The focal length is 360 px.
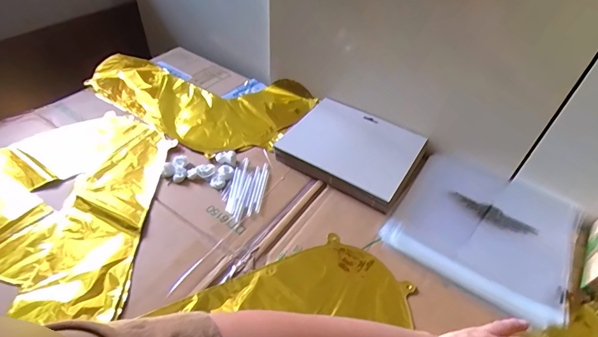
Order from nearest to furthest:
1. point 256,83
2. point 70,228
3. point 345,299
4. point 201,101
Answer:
point 345,299
point 70,228
point 201,101
point 256,83

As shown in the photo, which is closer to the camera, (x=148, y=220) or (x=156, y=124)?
(x=148, y=220)

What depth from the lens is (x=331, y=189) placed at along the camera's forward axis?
534 mm

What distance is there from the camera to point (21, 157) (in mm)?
559

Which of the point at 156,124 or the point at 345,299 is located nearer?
the point at 345,299

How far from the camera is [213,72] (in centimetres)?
74.6

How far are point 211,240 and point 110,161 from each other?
0.700ft

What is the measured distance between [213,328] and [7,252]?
35.8 centimetres

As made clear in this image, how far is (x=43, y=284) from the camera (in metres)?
0.413

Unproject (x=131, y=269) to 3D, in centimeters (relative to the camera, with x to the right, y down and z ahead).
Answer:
(-19.8, 11.9, 42.4)

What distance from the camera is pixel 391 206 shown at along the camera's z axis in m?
0.497

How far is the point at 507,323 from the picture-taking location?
0.378m

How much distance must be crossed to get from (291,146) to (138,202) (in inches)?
9.65

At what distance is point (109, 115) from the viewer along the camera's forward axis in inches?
24.63

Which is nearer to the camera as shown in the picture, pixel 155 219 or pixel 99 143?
pixel 155 219

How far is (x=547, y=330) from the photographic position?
0.397 metres

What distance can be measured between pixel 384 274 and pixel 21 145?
568 mm

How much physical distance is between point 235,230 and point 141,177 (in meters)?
0.161

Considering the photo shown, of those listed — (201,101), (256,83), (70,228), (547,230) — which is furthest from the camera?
(256,83)

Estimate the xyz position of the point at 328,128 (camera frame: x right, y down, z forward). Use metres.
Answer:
(0.051, -0.068, 0.617)

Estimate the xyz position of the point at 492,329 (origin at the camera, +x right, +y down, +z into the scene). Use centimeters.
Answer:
(20.2, 16.7, 37.5)

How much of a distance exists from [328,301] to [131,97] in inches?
20.28

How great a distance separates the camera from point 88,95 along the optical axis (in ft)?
2.227
